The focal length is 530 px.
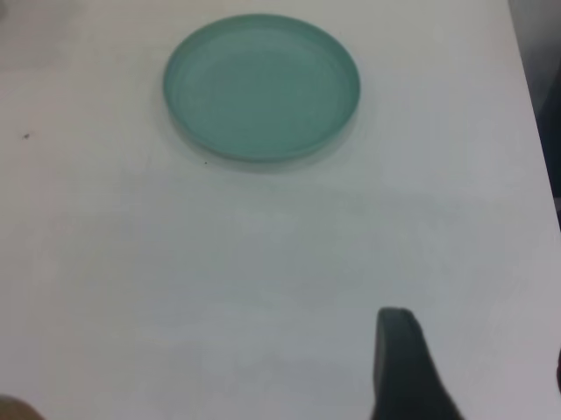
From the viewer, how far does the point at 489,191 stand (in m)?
0.520

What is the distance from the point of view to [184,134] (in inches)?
21.35

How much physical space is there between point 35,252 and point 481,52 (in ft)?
1.708

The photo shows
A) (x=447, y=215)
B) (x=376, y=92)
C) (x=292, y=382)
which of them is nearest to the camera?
(x=292, y=382)

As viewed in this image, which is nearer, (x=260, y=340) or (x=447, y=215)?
(x=260, y=340)

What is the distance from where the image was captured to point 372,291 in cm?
46.2

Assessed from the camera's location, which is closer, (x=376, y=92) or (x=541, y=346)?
(x=541, y=346)

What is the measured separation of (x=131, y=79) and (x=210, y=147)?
13.2cm

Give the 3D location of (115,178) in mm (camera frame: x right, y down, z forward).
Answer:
(-153, -35, 512)

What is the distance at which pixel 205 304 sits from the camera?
0.451 meters

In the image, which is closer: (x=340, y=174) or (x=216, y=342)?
(x=216, y=342)

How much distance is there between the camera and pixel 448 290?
46.5 centimetres

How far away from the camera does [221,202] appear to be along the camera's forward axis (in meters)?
0.502

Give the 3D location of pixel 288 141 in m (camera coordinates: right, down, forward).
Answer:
(0.013, -0.074, 0.538)

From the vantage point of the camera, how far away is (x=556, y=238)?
0.495 m

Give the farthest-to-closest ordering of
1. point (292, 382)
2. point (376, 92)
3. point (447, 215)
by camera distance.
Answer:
point (376, 92) > point (447, 215) > point (292, 382)

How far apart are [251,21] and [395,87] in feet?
0.600

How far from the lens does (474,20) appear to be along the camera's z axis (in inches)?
25.52

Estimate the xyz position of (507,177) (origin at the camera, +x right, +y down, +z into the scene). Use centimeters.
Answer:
(22.8, -3.7, 52.9)

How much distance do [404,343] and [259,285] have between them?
359mm

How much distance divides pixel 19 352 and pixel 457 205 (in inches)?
15.83

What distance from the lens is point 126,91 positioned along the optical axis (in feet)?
1.865

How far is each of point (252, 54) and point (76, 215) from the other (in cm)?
26.2
